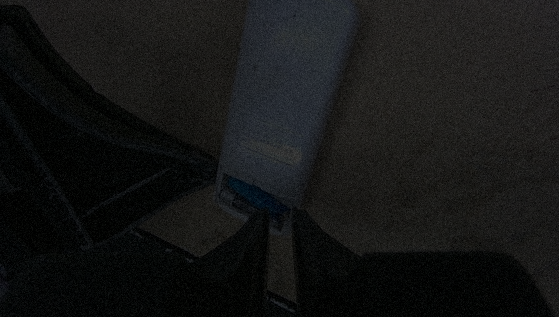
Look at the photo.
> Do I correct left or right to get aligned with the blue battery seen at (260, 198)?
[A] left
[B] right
A
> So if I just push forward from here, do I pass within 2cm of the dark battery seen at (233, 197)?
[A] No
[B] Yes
A
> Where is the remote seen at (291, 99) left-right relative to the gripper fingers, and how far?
0.5cm right
